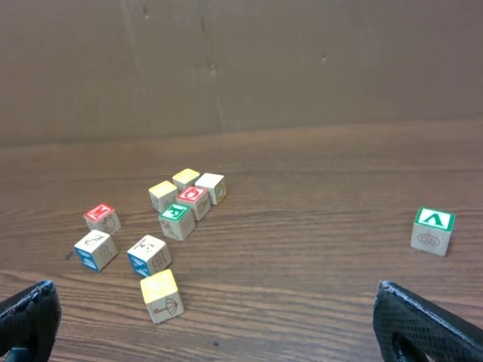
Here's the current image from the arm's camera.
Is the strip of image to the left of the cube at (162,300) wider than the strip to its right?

no

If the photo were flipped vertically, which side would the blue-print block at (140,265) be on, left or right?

left

